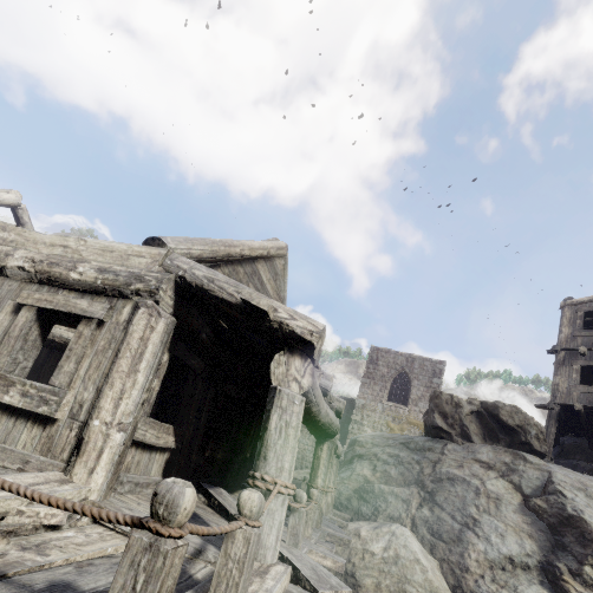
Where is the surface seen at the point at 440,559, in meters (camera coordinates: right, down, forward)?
(4.18, 7.67, 10.29)

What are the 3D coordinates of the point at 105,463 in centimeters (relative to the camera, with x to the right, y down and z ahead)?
(-202, 180, 398)

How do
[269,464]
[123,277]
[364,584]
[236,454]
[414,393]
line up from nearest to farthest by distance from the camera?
[269,464]
[123,277]
[236,454]
[364,584]
[414,393]

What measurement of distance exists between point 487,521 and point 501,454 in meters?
2.48

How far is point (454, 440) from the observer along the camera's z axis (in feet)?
45.1

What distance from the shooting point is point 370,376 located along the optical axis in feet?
98.4

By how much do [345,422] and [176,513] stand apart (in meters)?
30.2

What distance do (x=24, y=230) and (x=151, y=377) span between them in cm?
335

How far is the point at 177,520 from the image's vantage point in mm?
1595

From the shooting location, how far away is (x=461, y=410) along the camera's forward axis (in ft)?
46.9

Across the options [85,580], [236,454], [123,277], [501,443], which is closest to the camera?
[85,580]

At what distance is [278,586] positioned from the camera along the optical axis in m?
2.92

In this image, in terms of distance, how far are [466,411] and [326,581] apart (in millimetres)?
12116

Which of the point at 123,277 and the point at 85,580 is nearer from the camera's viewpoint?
the point at 85,580

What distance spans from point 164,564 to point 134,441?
3.91 m

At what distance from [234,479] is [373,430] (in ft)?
72.3

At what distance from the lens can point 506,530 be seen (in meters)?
10.0

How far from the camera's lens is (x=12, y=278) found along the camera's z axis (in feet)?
18.2

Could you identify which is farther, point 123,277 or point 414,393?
point 414,393

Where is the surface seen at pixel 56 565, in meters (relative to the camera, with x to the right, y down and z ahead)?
(-1.75, 1.98, 2.69)

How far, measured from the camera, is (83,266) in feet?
17.4

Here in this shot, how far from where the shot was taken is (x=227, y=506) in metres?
5.61

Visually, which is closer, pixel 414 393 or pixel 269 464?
pixel 269 464
